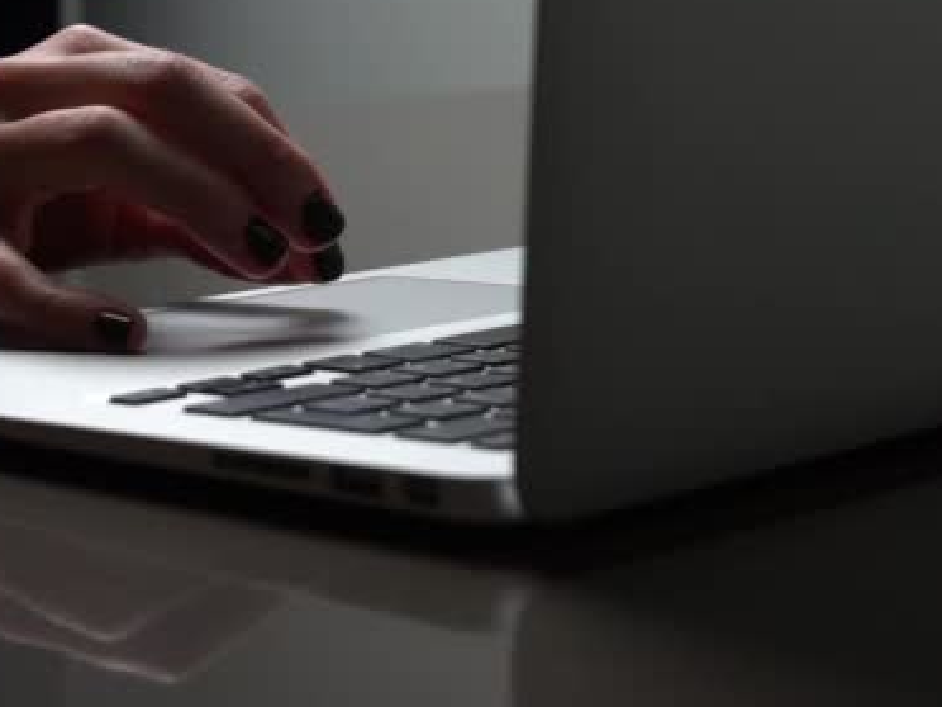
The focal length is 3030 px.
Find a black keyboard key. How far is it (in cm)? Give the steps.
Position in the image: (340, 421)
Opposite edges: (257, 416), (421, 421)
Apparent size = √((421 − 257)² + (421 − 416)²) = 164 px
Actual size ≈ 3.2 cm
Distance = focal length × actual size ÷ apparent size = 3030 × 3.2 ÷ 164 = 59.1 cm
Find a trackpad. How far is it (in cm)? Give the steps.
Position in the image: (322, 315)
Opposite edges: (150, 333), (517, 295)
Apparent size = √((517 − 150)² + (333 − 295)²) = 369 px
Actual size ≈ 9.6 cm
Distance = focal length × actual size ÷ apparent size = 3030 × 9.6 ÷ 369 = 78.8 cm
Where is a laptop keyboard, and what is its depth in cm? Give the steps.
Position in the image: (376, 391)
Opposite edges: (112, 401), (512, 386)
Apparent size = √((512 − 112)² + (401 − 386)²) = 400 px
Actual size ≈ 8.3 cm
Distance = focal length × actual size ÷ apparent size = 3030 × 8.3 ÷ 400 = 62.9 cm
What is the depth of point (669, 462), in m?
0.580
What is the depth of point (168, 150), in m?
0.791
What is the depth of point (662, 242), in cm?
56.3
